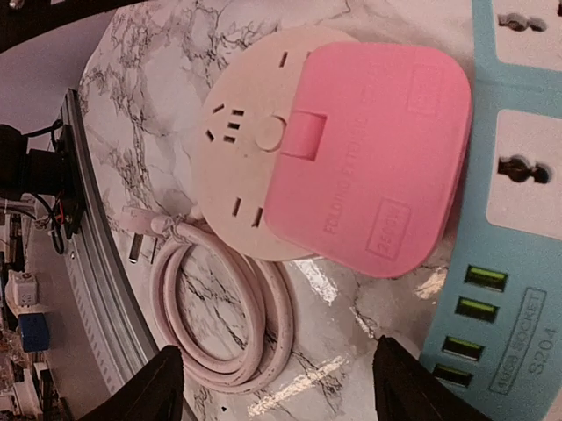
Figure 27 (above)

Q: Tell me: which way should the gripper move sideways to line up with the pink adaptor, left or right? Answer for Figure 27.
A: right
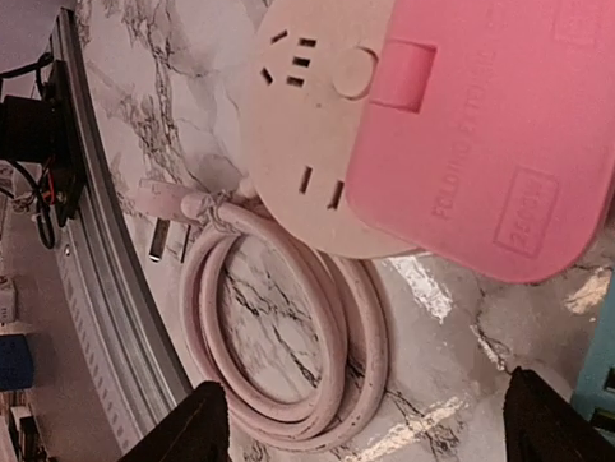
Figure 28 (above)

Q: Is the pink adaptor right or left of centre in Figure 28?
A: right
